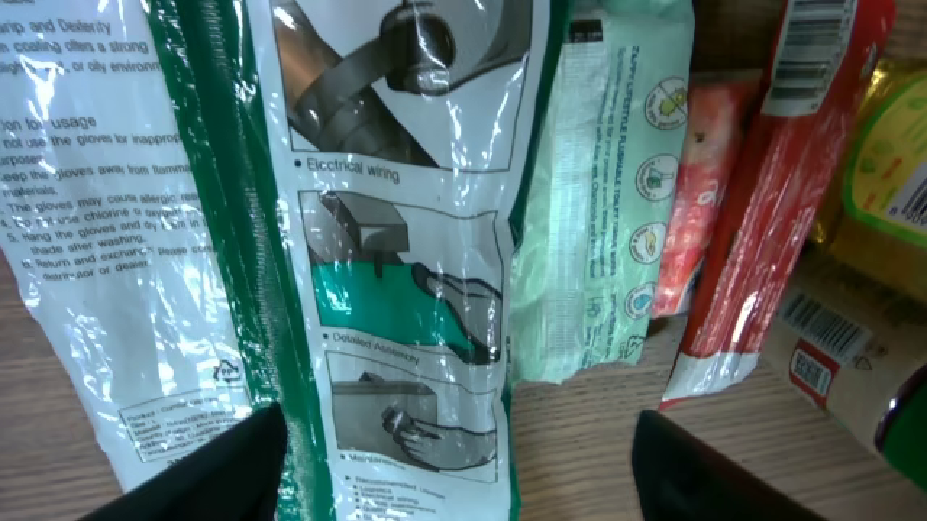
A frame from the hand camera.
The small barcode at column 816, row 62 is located 118mm from the end effector's fingertips.
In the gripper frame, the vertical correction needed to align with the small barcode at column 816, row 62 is 68mm up.
